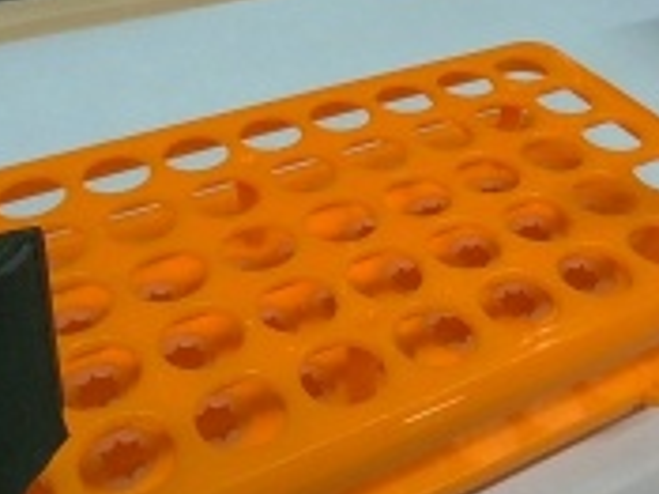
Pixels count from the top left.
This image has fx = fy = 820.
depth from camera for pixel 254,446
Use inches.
6.3 inches
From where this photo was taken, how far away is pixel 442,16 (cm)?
40.6 centimeters
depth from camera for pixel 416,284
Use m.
0.196 meters
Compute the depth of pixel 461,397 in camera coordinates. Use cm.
16.7 centimeters
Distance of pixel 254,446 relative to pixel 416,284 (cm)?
5.9 centimeters
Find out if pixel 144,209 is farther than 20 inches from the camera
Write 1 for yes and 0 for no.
0
